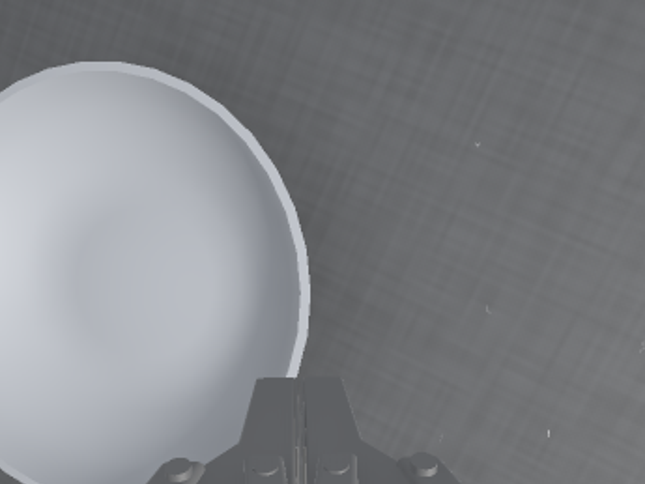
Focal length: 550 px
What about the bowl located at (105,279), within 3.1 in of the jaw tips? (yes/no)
no
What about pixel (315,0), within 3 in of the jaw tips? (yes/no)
no
